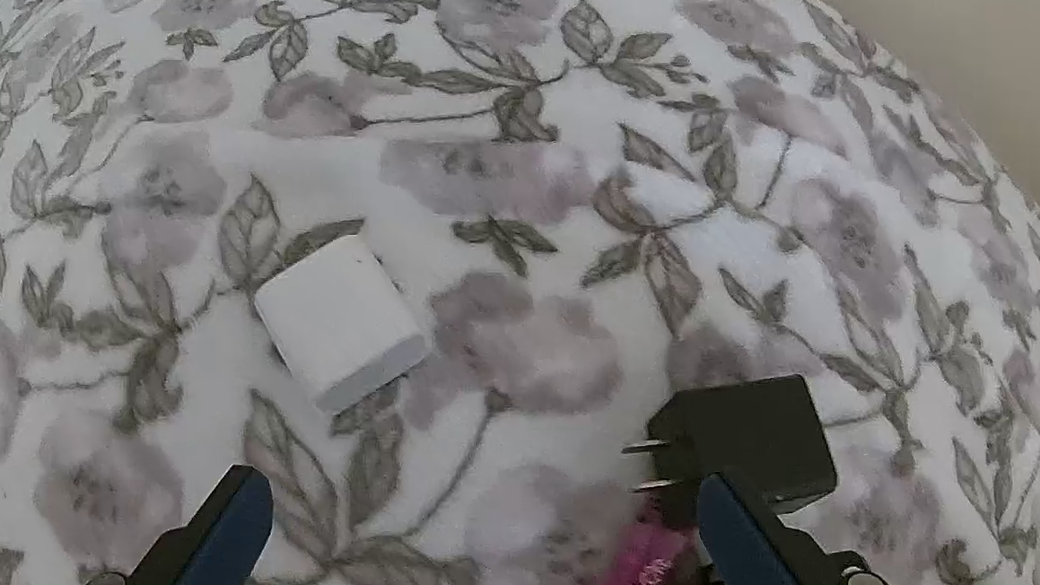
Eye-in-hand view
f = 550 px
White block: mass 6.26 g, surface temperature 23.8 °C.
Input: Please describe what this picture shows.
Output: A white block, a black plug with metal prongs and a bright pink object lie on a floral-patterned fabric, with the tips of a gripper visible at the bottom edge.
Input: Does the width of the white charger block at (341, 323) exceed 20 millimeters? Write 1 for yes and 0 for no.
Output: 1
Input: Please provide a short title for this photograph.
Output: Items on Floral Fabric
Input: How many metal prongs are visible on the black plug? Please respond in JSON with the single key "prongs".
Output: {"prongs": 2}
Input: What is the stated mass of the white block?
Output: 6.26 g
